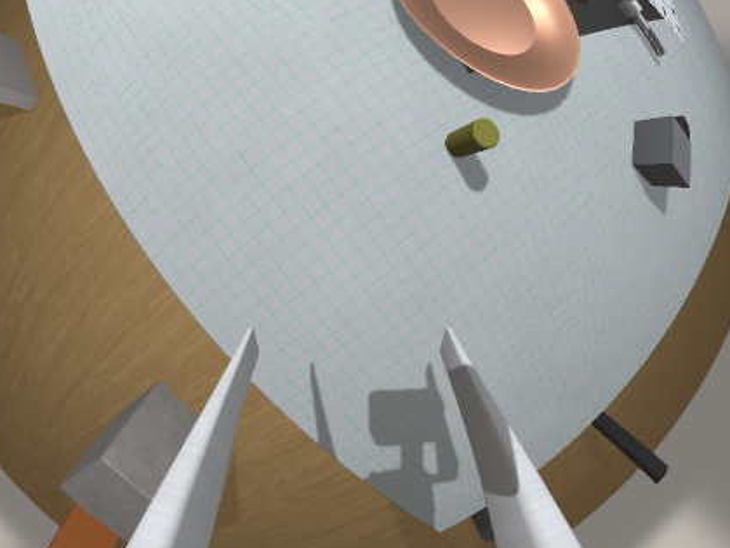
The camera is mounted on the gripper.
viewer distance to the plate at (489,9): 16 cm
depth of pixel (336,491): 131 cm
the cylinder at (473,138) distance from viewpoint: 15 cm
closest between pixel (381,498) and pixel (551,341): pixel (551,341)
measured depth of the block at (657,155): 18 cm
